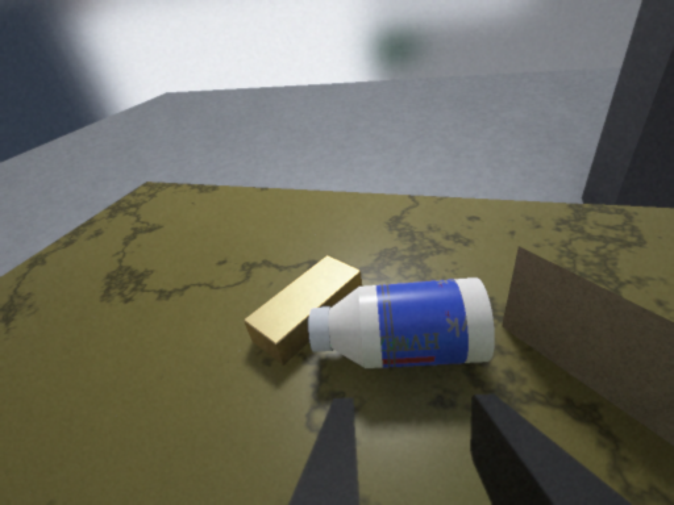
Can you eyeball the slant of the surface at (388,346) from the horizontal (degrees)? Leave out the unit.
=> 70
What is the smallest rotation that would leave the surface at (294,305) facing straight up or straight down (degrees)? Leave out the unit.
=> 0
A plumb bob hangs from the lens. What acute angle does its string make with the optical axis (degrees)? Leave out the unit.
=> 53
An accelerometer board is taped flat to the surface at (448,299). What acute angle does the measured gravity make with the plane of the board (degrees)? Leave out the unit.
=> 78
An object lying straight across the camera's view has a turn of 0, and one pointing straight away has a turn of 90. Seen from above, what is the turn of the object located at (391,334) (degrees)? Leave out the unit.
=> 1
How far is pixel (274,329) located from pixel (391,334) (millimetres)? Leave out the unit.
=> 88
